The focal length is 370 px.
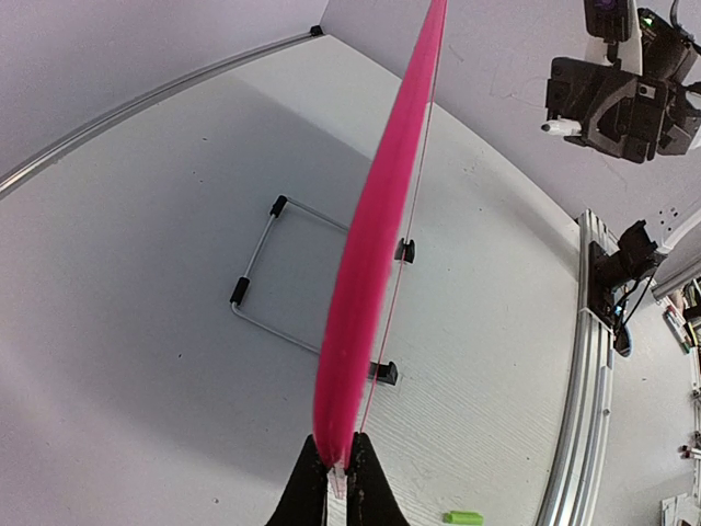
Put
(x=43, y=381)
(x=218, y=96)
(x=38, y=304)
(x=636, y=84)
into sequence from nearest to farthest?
(x=636, y=84)
(x=43, y=381)
(x=38, y=304)
(x=218, y=96)

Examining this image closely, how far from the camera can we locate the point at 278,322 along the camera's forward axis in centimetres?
35.3

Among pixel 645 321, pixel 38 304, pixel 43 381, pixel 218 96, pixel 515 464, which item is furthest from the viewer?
pixel 645 321

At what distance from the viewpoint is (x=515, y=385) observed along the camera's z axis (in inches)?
16.38

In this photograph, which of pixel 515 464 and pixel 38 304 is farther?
pixel 515 464

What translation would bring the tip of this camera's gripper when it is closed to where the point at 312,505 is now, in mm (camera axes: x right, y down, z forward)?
(-6, -4, -33)

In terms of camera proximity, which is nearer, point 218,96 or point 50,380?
point 50,380

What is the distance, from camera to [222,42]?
21.02 inches

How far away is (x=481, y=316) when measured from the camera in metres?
0.455

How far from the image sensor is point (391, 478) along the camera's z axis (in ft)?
1.005

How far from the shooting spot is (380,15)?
0.694m

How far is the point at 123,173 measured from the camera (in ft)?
1.221

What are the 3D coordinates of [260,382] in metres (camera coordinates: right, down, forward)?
(-0.072, 0.113, 0.314)

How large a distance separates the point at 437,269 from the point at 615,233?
1.906ft

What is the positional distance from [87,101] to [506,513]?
0.706m

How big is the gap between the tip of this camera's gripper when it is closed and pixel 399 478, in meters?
0.272

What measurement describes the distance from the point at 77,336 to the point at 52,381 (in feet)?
0.157

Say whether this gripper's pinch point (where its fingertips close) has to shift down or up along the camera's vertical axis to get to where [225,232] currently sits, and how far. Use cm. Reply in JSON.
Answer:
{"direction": "up", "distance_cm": 7.7}

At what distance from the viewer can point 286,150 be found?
0.482 m

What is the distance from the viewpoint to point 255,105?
1.683 ft

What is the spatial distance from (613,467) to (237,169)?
2.265 ft

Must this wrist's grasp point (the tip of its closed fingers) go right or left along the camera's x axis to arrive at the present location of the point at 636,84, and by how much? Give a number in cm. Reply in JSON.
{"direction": "right", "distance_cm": 22.4}

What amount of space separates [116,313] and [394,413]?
0.281 meters

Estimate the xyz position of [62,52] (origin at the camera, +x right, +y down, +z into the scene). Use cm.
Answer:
(-31.5, -23.1, 29.5)

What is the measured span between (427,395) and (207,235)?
0.286m

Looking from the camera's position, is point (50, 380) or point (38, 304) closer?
point (50, 380)

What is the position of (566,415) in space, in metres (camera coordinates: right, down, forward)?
(0.312, 0.220, 0.419)
